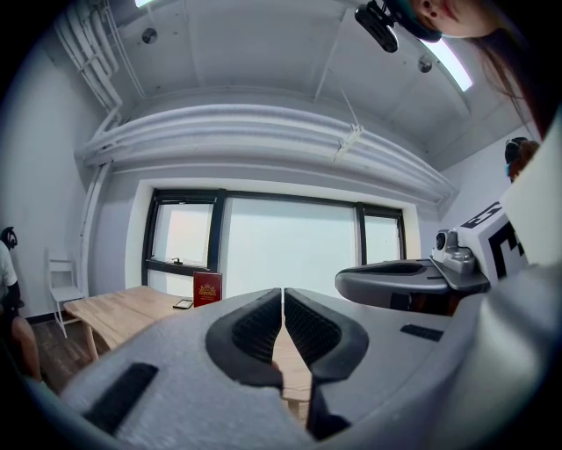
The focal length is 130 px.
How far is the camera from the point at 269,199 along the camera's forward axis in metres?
1.465

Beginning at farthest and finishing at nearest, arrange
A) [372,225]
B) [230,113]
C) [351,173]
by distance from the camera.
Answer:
[372,225], [351,173], [230,113]

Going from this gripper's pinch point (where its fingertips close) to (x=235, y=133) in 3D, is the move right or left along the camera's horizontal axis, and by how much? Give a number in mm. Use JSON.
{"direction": "left", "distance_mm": 351}

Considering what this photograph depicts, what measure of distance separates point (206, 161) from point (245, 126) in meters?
0.557

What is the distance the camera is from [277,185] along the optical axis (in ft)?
4.126

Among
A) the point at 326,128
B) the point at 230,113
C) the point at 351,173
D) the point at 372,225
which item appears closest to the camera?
the point at 230,113

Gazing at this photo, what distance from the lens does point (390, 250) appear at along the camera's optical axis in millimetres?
1578

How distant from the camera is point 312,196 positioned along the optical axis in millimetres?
1481

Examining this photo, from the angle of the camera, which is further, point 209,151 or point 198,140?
point 209,151

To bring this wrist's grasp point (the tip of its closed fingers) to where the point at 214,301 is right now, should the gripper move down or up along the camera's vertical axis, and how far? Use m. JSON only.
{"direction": "down", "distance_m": 0.413}

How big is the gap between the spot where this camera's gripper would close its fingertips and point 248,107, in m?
1.013

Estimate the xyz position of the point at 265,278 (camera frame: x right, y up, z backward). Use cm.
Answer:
(-15.7, -56.9, -132.4)

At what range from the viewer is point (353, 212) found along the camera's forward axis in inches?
62.91

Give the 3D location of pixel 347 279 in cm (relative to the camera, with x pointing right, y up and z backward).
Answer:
(6.4, -5.3, -11.3)

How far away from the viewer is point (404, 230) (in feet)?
5.283

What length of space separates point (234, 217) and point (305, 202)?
2.668 feet

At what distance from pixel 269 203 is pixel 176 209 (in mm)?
1114

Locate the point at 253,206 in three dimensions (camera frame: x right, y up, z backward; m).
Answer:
(-0.305, 0.199, -1.453)

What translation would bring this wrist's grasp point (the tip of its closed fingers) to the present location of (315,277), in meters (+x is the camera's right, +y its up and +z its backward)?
(0.381, -0.542, -1.279)

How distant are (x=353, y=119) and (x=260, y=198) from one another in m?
1.753

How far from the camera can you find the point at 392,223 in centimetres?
166.7

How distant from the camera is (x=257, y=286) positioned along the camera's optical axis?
1.297 metres

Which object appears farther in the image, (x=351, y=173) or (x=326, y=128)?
(x=351, y=173)

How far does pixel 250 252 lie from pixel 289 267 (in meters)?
0.440

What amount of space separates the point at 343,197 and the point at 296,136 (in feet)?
2.890

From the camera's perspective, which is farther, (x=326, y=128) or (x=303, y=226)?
(x=303, y=226)

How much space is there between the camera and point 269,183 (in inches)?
47.58
